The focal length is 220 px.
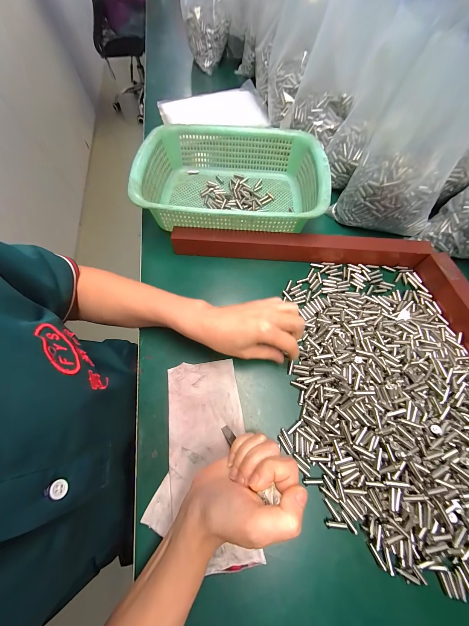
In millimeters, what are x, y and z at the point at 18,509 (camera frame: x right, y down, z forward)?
(-114, 104, 118)

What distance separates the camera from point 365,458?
234 mm

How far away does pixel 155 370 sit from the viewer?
11.48 inches

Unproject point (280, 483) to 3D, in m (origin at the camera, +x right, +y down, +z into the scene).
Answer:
(0.036, 0.134, 0.176)

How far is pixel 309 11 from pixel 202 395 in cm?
70.6

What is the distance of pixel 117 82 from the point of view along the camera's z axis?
1780mm

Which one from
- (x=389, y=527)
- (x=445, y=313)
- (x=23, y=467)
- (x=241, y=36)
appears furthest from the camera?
(x=241, y=36)

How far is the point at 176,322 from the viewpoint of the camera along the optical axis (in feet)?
0.83

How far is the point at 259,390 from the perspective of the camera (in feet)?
0.94

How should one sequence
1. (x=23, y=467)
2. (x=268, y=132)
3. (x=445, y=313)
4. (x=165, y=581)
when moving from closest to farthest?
(x=23, y=467) < (x=165, y=581) < (x=445, y=313) < (x=268, y=132)

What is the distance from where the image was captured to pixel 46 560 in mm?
128

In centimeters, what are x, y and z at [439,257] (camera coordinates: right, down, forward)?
(30.7, -8.3, 33.3)

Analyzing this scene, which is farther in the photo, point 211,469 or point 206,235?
point 206,235

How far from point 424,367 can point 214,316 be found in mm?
264

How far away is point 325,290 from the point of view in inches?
13.51

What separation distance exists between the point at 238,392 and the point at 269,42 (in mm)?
769

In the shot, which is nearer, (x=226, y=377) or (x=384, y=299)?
(x=226, y=377)

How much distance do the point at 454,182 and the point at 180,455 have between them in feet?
1.81

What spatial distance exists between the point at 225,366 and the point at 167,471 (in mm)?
129

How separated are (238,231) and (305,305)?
155 mm

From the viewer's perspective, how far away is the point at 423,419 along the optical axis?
252mm

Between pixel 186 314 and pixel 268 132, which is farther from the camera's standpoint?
pixel 268 132

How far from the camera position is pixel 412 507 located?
0.705ft
